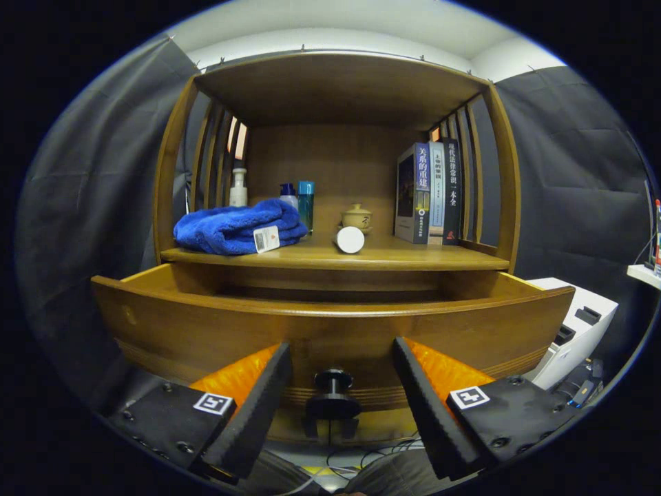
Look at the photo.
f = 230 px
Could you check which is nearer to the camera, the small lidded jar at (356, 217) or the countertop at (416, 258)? countertop
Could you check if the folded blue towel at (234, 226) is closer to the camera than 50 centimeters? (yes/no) Yes
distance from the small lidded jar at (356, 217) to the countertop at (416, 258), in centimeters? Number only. 26.0
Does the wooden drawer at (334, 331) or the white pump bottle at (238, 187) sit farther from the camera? white pump bottle
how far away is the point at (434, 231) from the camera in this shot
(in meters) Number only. 0.439
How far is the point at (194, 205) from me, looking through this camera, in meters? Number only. 0.375
